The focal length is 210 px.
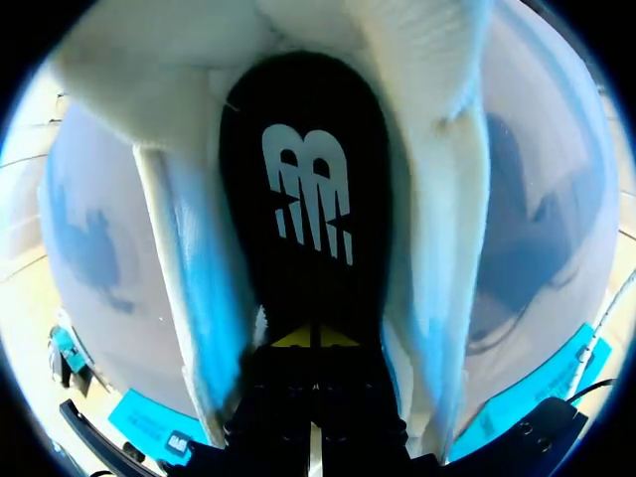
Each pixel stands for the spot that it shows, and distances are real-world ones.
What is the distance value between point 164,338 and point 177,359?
0.103 feet

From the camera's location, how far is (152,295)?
0.500 ft

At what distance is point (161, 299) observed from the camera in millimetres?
152

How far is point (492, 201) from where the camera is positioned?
10.4 centimetres

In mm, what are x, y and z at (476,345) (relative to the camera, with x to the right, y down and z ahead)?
(149, 95, 136)

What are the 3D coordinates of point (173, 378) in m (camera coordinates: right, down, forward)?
(-0.197, 0.186, 0.194)

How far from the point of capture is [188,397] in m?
0.206

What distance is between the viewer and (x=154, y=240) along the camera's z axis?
135 mm

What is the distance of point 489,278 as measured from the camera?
11.9 centimetres

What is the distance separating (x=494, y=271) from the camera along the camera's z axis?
0.117 m

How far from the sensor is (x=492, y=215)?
0.350 feet

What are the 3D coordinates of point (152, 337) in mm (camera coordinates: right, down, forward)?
(-193, 111, 173)

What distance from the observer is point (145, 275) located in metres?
0.147

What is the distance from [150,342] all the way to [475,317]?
0.345 meters
